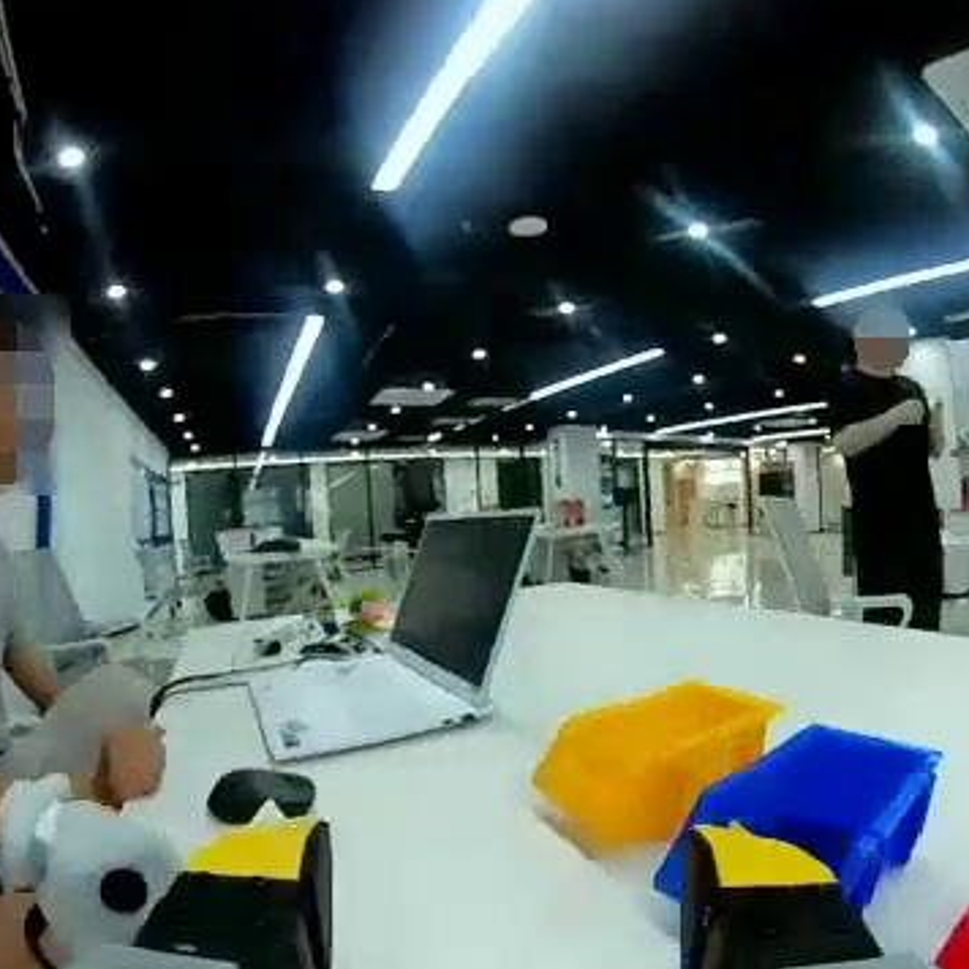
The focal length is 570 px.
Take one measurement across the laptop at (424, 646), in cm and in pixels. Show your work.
Real size ≈ 34.4 cm
Endpoints: (302, 758), (526, 554)
Apparent size = sqrt((526 - 302)^2 + (758 - 554)^2) = 303 px
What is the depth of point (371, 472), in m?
5.531
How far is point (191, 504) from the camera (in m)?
5.573
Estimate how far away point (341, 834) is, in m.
0.412
